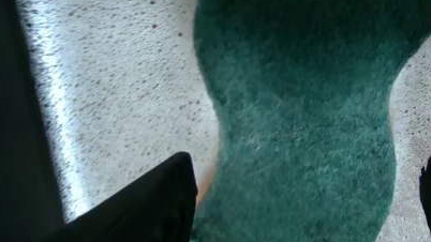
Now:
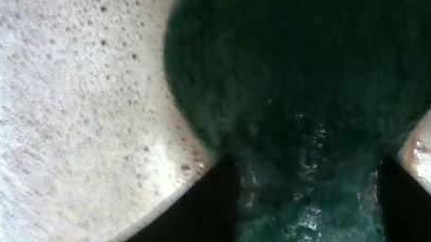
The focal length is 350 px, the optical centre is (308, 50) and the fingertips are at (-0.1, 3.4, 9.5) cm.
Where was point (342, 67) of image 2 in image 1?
[329, 33]
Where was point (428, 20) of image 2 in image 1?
out of view
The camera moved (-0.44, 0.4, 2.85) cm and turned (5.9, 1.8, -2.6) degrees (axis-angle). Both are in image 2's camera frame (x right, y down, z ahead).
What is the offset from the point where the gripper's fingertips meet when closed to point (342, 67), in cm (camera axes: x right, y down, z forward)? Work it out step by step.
In image 1: (329, 33)
Lens distortion: small
Without the rotation = (329, 33) rotated by (-5.9, -1.8, 2.6) degrees = (318, 70)
Disparity in x = 318 − 342 = -24 px
Pixels from centre = 318 − 308 = 10 px
Depth = (focal length × move right − pixels from centre × move ahead) ÷ disparity = (350 × (-0.44) − 10 × 2.85) ÷ (-24) = (-154 − 28.5) ÷ (-24) = -182.5 ÷ (-24) = 7.6 cm
Right of the camera = (x − centre x) × depth ÷ focal length = (342 − 308) × 7.6 ÷ 350 = 0.7 cm
Down from the camera = (y − centre y) × depth ÷ focal length = (67 − 50) × 7.6 ÷ 350 = 0.4 cm
From the fingertips = (right, down, depth) − fingertips = (0.7, 0.4, 7.6) − (-0.1, 3.4, 9.5) = (0.8, -3.0, -1.9) cm
Between the fingers? no
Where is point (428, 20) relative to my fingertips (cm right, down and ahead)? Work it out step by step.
In image 1: out of view, so can't triangulate
Depth ≈ 8.3 cm
Right of the camera = (x − centre x) × depth ÷ focal length = (428 − 308) × 8.3 ÷ 350 = 2.8 cm
Down from the camera = (y − centre y) × depth ÷ focal length = (20 − 50) × 8.3 ÷ 350 = -0.7 cm
From the fingertips = (right, down, depth) − fingertips = (2.8, -0.7, 8.3) − (-0.1, 3.4, 9.5) = (2.9, -4.1, -1.2) cm
Between the fingers? no
